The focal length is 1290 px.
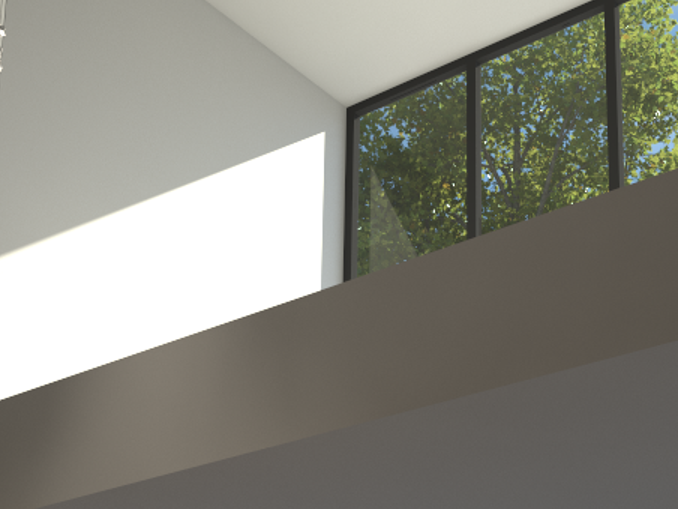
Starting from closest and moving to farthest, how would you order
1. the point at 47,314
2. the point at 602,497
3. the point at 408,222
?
1. the point at 602,497
2. the point at 47,314
3. the point at 408,222

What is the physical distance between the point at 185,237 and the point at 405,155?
5.25 ft

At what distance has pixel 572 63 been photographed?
7.24 metres

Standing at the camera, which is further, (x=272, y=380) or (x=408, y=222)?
(x=408, y=222)

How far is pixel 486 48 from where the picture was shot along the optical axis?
302 inches

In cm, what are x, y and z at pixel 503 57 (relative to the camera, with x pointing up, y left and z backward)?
(104, -91, -759)

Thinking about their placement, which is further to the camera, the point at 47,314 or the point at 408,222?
the point at 408,222

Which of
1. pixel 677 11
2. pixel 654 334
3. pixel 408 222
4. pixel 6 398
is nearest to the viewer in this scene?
pixel 654 334

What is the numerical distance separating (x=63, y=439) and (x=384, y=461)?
1.35m

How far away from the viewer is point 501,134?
7377mm

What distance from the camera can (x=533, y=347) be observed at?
3734mm

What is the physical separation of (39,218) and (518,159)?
2557 millimetres

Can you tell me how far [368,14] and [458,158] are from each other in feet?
2.84

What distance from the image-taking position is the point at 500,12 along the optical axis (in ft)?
24.3

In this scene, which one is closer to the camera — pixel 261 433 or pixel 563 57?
pixel 261 433

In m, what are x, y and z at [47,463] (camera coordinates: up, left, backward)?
(-0.79, 1.11, -5.03)

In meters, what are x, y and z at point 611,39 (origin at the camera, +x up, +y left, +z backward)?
(1.07, -1.41, -7.09)

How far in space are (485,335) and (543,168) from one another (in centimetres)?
335

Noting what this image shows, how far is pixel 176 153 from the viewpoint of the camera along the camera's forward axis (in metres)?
6.93

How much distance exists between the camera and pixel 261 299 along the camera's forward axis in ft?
23.3

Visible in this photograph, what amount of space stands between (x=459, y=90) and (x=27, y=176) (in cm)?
264

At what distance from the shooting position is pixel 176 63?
7140 mm

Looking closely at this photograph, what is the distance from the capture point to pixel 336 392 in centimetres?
417
